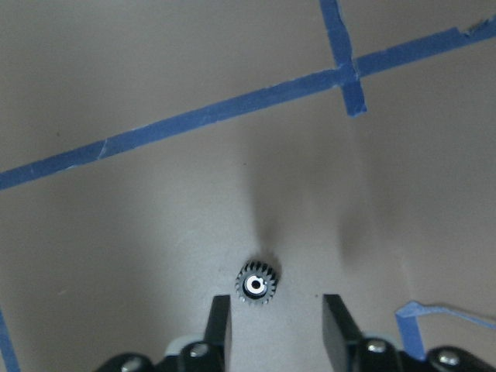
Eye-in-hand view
[INFO] jaws-to-small dark bearing gear translation: 0.3 inches left, 0.3 inches up, 1.3 inches forward.
